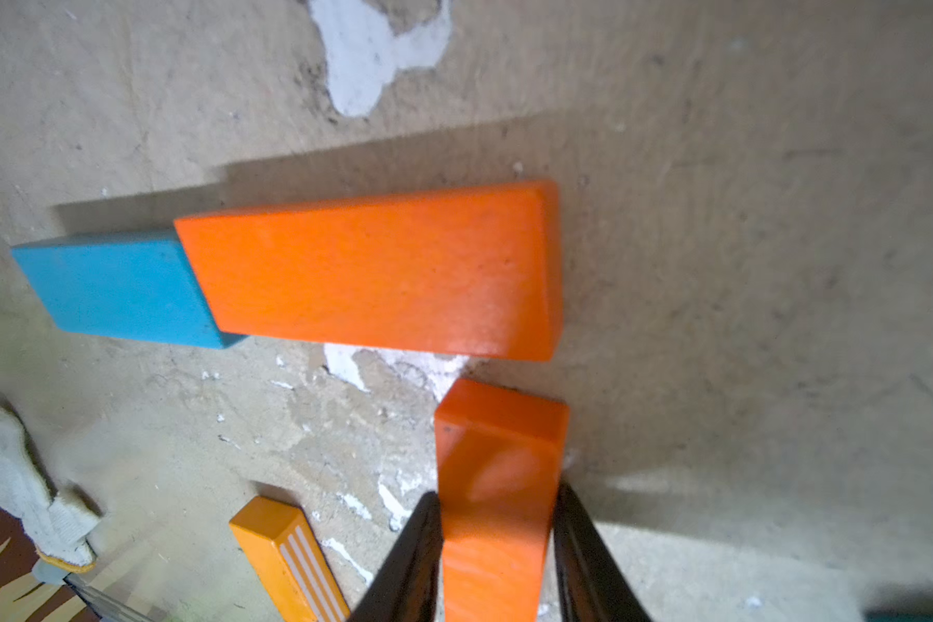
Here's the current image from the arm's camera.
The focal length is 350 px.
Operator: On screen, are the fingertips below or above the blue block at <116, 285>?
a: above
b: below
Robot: b
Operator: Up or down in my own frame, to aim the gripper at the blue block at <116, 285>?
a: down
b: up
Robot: b
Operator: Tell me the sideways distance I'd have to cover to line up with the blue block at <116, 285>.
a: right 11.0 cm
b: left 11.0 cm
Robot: b
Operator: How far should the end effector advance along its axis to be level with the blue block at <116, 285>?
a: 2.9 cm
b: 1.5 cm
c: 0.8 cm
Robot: a
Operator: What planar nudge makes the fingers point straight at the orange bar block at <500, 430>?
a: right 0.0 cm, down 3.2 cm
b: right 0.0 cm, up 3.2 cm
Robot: b
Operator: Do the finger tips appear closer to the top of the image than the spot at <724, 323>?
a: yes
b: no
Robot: b
